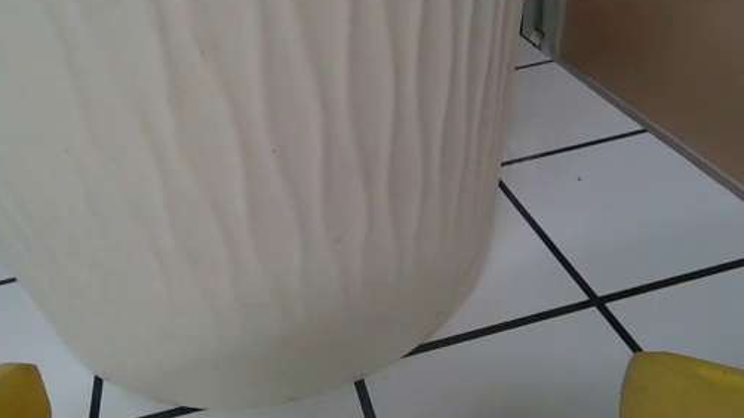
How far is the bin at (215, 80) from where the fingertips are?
The bin at (215, 80) is 73 mm away.
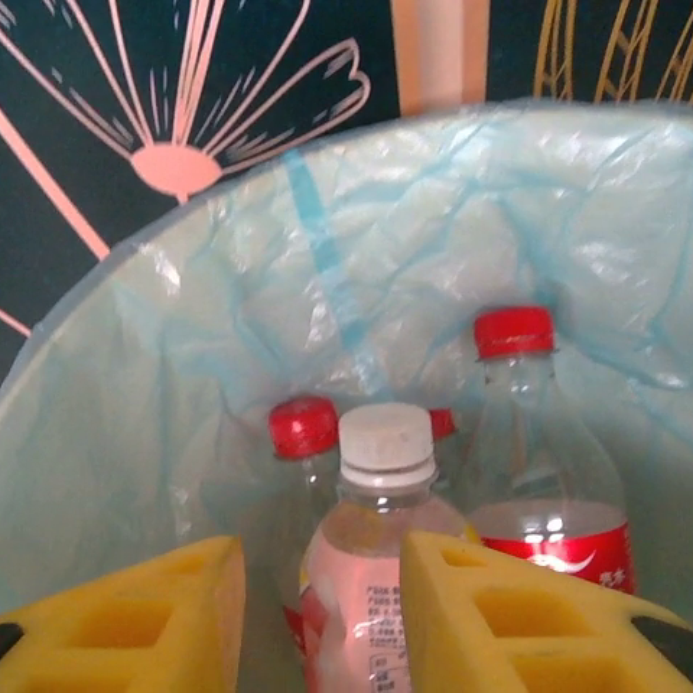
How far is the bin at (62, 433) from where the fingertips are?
The bin at (62, 433) is 106 mm away.
